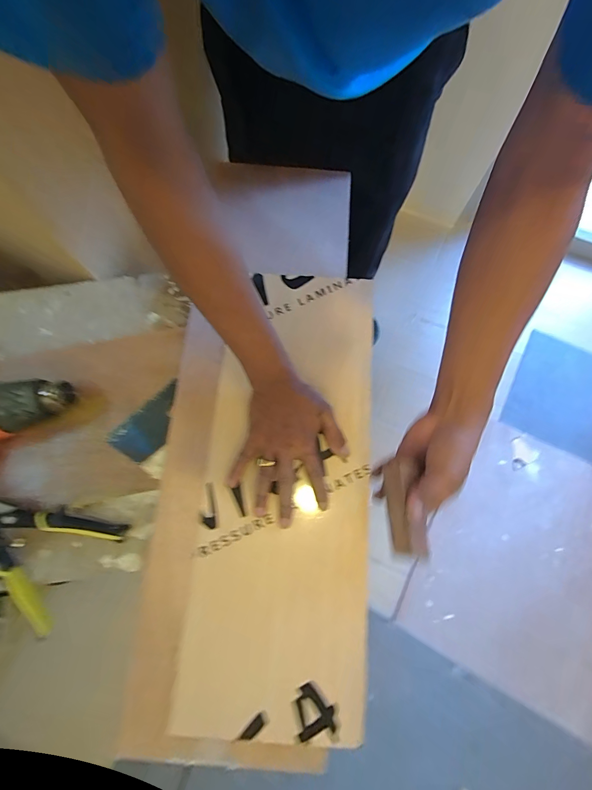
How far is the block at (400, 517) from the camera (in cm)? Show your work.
Endpoints: (397, 457), (410, 557)
Physical size ≈ 11.8 cm
Apparent size = √((410 − 397)² + (557 − 457)²) = 101 px
Focal length ≈ 340 px
Distance from the camera = focal length × physical size / apparent size = 340 × 11.8 / 101 = 39.7 cm
